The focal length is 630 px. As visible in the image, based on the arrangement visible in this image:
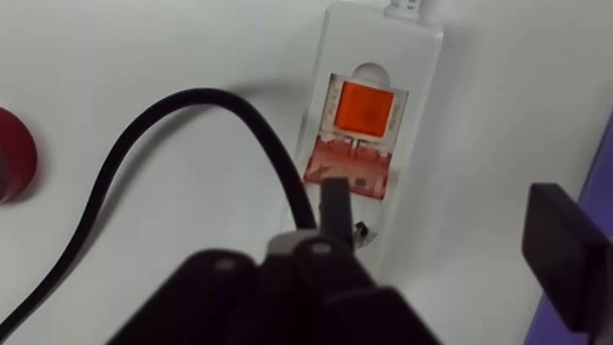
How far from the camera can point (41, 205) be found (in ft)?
1.11

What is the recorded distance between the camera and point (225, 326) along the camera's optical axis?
0.11m

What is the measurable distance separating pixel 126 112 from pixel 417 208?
15.2 centimetres

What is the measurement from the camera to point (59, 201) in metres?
0.34

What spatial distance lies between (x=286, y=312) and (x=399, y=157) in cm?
15.3

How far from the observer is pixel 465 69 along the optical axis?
11.19 inches

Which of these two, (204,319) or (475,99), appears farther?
(475,99)

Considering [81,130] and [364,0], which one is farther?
[81,130]

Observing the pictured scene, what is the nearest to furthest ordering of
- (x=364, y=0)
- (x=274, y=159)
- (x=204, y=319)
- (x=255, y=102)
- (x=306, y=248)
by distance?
(x=204, y=319) → (x=306, y=248) → (x=274, y=159) → (x=364, y=0) → (x=255, y=102)

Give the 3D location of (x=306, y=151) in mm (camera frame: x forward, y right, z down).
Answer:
(268, 0, -9)

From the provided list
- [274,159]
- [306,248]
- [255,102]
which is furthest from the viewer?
[255,102]

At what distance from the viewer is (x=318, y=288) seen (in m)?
0.11

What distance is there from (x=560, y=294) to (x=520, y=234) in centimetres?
16.7

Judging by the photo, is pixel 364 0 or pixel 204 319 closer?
pixel 204 319

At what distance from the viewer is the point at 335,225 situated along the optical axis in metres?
0.14

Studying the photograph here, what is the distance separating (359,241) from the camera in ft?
0.91

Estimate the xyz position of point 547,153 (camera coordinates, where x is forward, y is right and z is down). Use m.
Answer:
(0.291, 0.113, -0.009)

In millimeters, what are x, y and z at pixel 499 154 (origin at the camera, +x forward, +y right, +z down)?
(294, 92, -8)

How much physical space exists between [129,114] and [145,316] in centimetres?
22.6

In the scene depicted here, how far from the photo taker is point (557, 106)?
283 mm

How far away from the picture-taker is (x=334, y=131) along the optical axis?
0.26 metres

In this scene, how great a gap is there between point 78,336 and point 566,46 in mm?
299

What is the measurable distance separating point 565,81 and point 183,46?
17.9 cm
